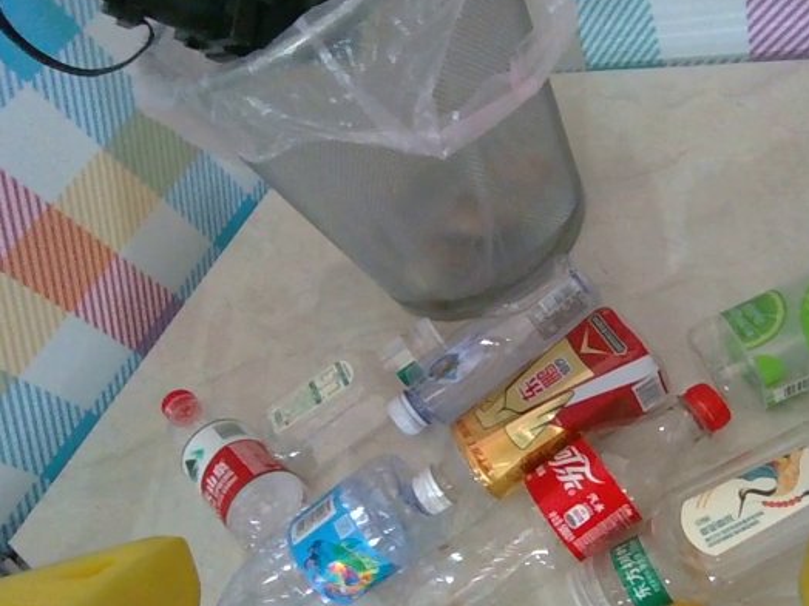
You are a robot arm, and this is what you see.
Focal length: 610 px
The left/right displacement of the bottle @ <255, 495> relative to the tool tip is 18 cm to the left.
The range from the camera to the bottle @ <255, 495> is 45 cm.
